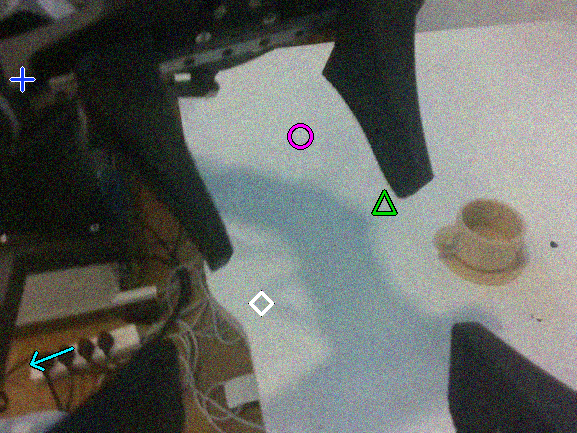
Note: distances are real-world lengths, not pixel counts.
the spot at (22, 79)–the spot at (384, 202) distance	411mm
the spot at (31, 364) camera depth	1242mm
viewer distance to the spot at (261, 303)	458mm
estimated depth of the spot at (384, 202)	545mm
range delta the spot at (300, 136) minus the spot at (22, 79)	442mm
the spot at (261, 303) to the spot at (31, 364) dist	995mm
